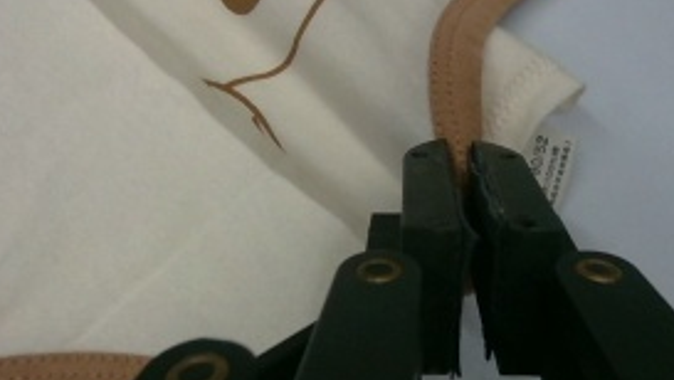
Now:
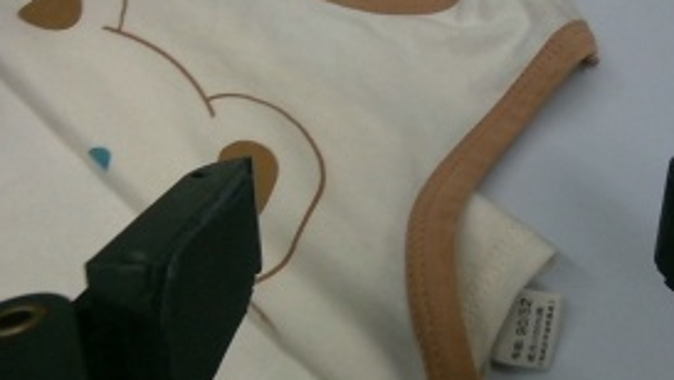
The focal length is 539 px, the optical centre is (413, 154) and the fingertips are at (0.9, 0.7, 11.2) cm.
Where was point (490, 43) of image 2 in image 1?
out of view
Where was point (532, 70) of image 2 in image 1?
out of view
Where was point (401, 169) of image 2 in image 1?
out of view
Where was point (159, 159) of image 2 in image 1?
out of view
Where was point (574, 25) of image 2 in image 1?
out of view
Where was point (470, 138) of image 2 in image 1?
out of view
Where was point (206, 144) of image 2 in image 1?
out of view
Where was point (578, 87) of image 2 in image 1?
out of view
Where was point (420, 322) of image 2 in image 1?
[447, 139]
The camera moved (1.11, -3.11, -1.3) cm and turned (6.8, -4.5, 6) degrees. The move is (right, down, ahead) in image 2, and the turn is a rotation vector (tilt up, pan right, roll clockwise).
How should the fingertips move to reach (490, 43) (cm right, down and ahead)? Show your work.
In image 1: out of view, so can't triangulate
Estimated depth ≈ 19.2 cm
Right of the camera = (x − centre x) × depth / focal length = (490 − 413) × 19.2 / 539 = 2.7 cm
Down from the camera = (y − centre y) × depth / focal length = (43 − 154) × 19.2 / 539 = -4.0 cm
From the fingertips = (right, down, depth) − fingertips = (2.7, -4.0, 19.2) − (0.9, 0.7, 11.2) = (1.8, -4.7, 8.0) cm
Between the fingers? no
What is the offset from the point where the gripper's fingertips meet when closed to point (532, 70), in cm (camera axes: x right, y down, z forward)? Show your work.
In image 1: out of view, so can't triangulate
Estimated depth ≈ 17.7 cm
Right of the camera = (x − centre x) × depth / focal length = (532 − 413) × 17.7 / 539 = 3.9 cm
Down from the camera = (y − centre y) × depth / focal length = (70 − 154) × 17.7 / 539 = -2.8 cm
From the fingertips = (right, down, depth) − fingertips = (3.9, -2.8, 17.7) − (0.9, 0.7, 11.2) = (3.0, -3.5, 6.5) cm
Between the fingers? no
